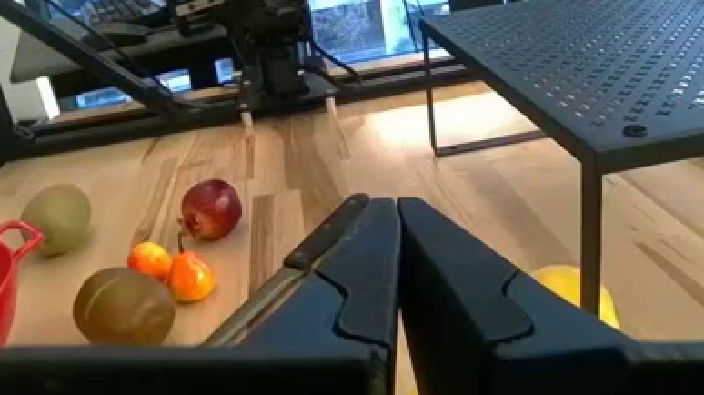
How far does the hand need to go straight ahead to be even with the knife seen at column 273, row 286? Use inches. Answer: About 9.7 inches.
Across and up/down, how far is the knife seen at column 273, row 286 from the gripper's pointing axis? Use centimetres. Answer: It's 6.4 centimetres left and 19.6 centimetres down.
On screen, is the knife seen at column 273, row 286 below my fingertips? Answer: Yes.
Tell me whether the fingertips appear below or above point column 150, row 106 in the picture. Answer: In the picture, the fingertips are below point column 150, row 106.
